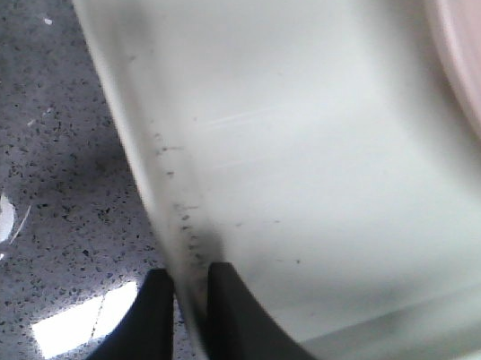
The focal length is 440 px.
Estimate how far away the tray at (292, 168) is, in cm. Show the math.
True size ≈ 10.2 cm
Edges: (149, 219), (460, 109)
Apparent size = √((460 - 149)² + (219 - 109)²) = 330 px
Depth = focal length · true size / apparent size = 440 · 10.2 / 330 = 13.6 cm
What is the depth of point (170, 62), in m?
0.134
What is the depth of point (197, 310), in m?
0.141
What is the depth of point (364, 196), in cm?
13.9
